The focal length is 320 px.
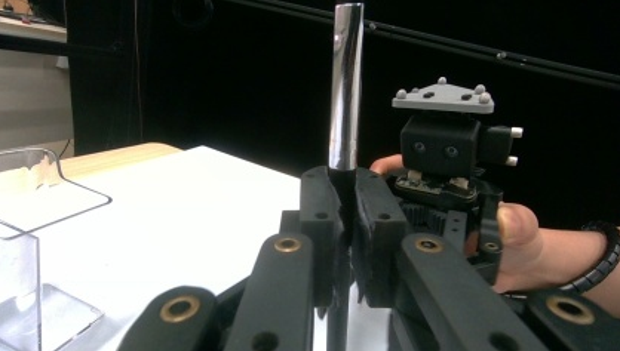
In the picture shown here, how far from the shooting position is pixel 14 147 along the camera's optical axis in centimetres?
135.7

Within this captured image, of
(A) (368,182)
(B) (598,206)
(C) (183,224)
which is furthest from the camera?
(B) (598,206)

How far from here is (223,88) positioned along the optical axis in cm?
132.0

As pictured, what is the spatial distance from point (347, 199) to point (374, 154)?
108.9 cm

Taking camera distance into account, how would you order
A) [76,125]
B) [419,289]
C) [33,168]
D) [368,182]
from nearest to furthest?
[419,289] < [368,182] < [33,168] < [76,125]

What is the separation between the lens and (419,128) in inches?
8.08

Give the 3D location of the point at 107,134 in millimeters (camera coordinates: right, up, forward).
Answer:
(-819, 168, 1290)

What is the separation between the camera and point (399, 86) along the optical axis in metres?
1.087

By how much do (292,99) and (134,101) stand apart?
2.203 feet

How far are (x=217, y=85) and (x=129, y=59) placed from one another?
34.0cm

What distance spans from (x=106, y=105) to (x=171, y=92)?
0.279m

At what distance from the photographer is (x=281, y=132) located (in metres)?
1.274

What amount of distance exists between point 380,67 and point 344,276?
107.7 centimetres

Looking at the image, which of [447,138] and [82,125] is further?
[82,125]

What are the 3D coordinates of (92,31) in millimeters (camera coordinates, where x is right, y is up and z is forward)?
(-758, 502, 1109)

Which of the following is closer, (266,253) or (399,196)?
(266,253)

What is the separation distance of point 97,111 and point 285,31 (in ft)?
2.564

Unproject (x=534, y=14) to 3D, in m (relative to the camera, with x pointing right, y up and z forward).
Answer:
(0.652, 0.470, 0.927)

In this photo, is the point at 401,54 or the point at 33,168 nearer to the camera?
the point at 33,168

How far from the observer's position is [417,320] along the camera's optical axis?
0.237 feet

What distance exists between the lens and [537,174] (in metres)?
1.019

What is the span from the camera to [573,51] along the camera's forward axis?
916 mm

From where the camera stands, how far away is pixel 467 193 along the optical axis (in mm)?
198
